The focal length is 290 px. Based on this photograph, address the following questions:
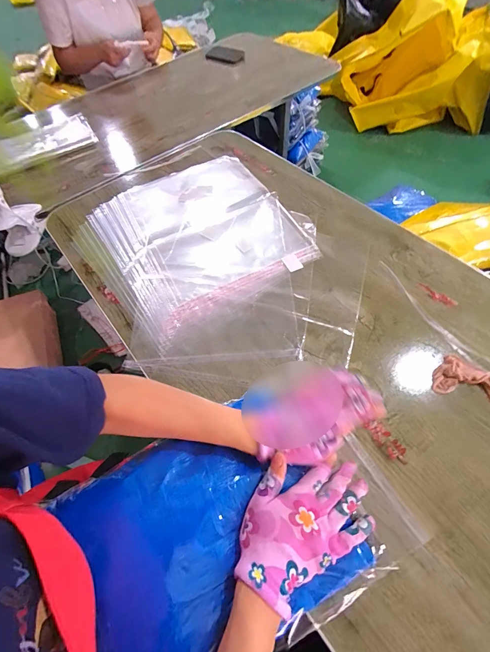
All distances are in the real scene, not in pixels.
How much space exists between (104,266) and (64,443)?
44.9 cm

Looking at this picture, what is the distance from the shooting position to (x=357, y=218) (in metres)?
0.649

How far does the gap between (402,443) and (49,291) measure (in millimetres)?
1342

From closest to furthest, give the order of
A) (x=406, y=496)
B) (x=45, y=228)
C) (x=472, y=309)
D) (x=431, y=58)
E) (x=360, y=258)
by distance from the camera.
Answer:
(x=406, y=496), (x=472, y=309), (x=360, y=258), (x=45, y=228), (x=431, y=58)

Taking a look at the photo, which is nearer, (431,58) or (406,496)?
(406,496)

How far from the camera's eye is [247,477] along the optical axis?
34.0 cm

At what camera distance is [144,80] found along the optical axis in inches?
47.33

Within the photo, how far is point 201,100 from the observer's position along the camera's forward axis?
1.100m

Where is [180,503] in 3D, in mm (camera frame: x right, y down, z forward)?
(-74, 204, 322)

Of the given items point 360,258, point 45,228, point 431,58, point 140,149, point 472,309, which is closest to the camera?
point 472,309

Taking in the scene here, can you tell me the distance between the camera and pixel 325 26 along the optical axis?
202.8cm

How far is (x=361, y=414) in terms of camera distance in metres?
0.315

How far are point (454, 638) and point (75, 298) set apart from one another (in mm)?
1357

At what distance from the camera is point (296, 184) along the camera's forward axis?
0.716m

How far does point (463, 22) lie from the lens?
4.554 ft

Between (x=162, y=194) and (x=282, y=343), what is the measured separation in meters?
0.502

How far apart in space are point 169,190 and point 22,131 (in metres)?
0.705

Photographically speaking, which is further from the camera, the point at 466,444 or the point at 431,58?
the point at 431,58

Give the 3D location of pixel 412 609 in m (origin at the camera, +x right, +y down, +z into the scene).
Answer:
(0.184, 0.311, 0.303)

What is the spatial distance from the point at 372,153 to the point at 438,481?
5.421 ft

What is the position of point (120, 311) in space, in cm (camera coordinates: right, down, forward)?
(-23.8, -2.8, 54.9)

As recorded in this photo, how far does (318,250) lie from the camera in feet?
1.945

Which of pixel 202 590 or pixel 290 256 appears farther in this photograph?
pixel 290 256
